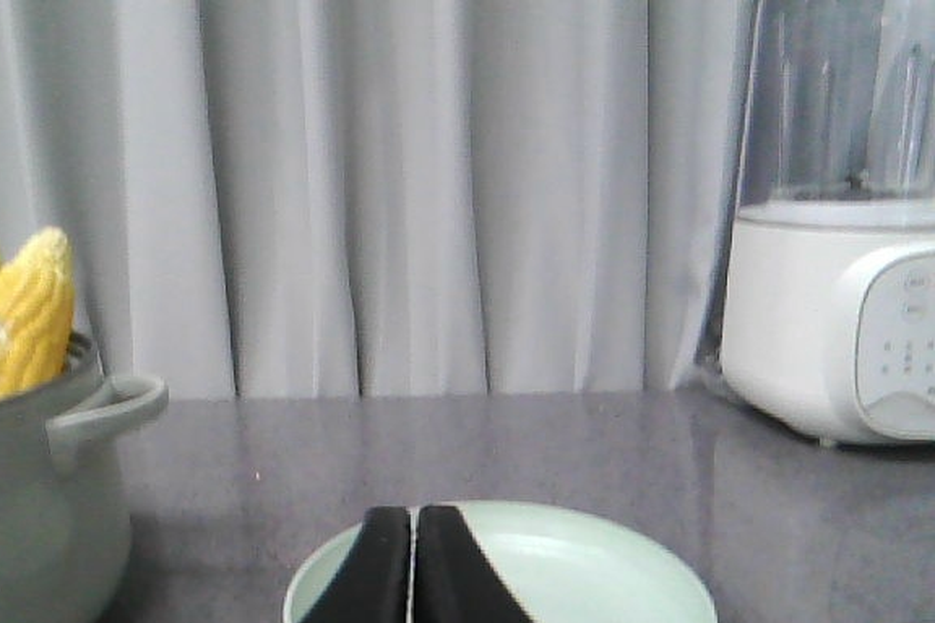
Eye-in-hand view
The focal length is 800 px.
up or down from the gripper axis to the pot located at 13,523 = down
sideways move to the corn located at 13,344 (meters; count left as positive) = 0.187
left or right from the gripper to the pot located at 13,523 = left
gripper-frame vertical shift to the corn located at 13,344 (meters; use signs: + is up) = -0.056
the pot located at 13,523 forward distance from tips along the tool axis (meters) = 0.185
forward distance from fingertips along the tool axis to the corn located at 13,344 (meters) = 0.256
